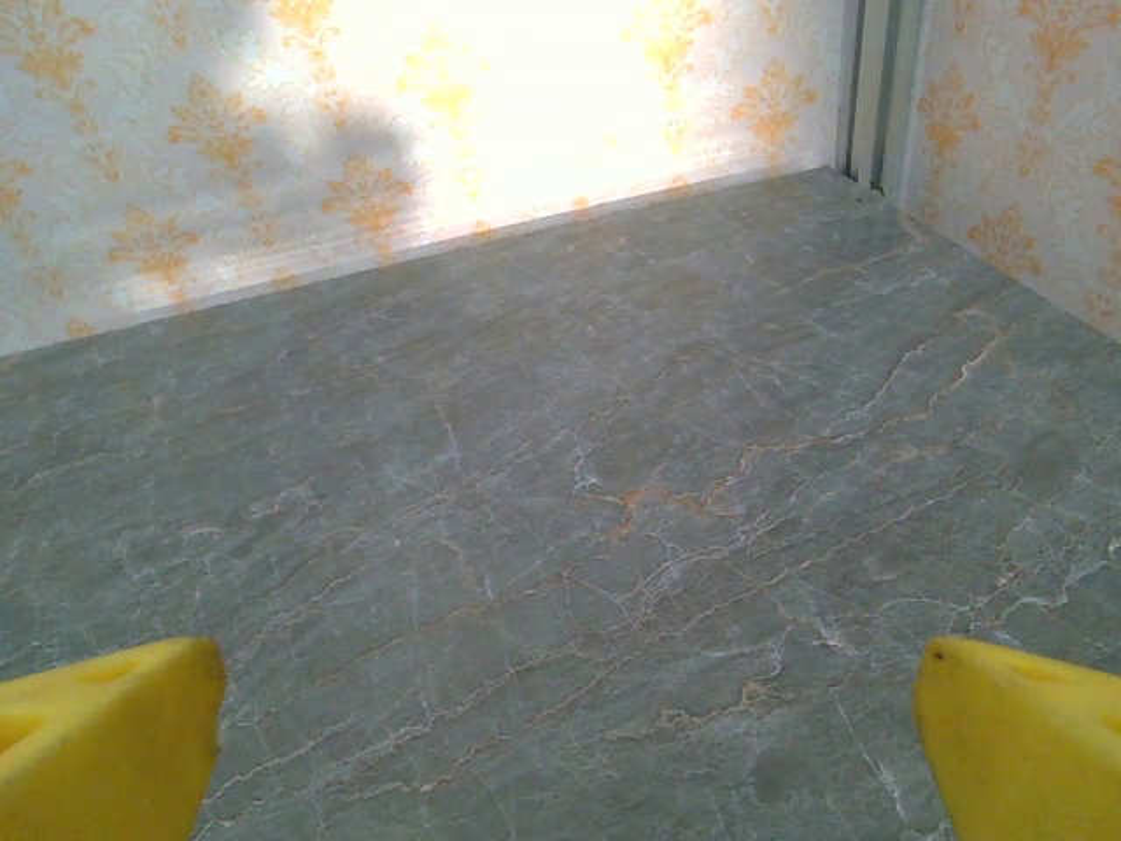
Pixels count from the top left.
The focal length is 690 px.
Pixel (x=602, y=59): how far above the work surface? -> It's 8.9 cm up.
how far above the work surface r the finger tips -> The drop is 9.4 cm.
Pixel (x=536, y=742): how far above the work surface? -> It's 0.0 cm up.
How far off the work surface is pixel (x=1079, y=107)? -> It's 5.8 cm up.
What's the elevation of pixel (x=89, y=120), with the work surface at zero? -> It's 11.6 cm up.
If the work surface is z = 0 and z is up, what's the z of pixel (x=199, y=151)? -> Its height is 8.7 cm.
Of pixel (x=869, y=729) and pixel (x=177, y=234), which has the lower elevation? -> Pixel (x=869, y=729) is lower.
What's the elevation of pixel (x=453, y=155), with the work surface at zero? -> It's 5.1 cm up.
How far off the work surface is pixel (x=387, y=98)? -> It's 9.3 cm up.
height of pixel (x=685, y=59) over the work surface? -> It's 7.9 cm up.
